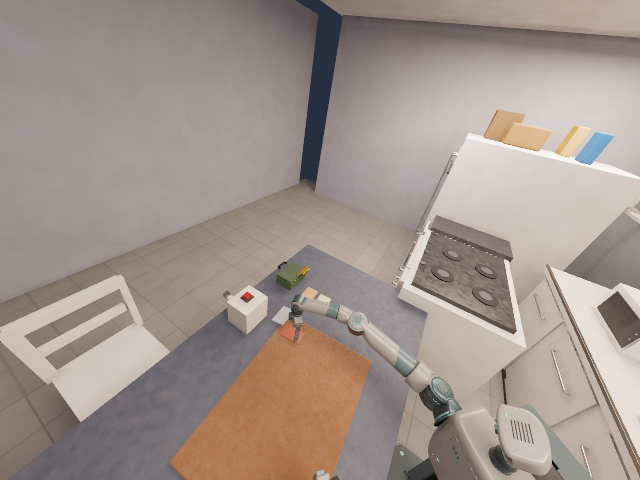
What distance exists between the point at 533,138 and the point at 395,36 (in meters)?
2.41

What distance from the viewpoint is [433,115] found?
3.54m

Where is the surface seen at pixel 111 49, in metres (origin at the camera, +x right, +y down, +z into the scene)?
(-1.831, -1.673, 2.026)

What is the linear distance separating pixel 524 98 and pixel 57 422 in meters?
5.51

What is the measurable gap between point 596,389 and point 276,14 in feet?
16.33

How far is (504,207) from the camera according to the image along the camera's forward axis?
8.476 ft

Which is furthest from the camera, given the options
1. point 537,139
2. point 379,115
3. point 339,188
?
point 339,188

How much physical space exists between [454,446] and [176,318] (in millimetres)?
2350

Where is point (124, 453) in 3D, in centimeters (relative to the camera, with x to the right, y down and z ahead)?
(-78.4, 85.7, 92.6)

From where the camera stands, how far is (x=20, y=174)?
1881 millimetres

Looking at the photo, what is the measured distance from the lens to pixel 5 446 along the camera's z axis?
4.575 feet

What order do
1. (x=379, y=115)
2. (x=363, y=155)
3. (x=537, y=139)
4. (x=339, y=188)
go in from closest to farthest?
1. (x=537, y=139)
2. (x=379, y=115)
3. (x=363, y=155)
4. (x=339, y=188)

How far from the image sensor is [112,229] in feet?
8.55

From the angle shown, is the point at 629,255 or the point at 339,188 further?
the point at 339,188

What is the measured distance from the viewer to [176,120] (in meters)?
2.71

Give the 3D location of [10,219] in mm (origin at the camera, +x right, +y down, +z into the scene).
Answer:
(-2595, -172, 1934)

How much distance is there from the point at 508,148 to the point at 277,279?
263.9 centimetres

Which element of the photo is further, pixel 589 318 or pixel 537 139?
pixel 537 139

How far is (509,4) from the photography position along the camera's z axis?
7.304ft

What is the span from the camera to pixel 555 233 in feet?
8.04

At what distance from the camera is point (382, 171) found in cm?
429.2

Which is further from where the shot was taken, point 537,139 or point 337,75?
point 337,75

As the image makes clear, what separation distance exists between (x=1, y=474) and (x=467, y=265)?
11.376ft
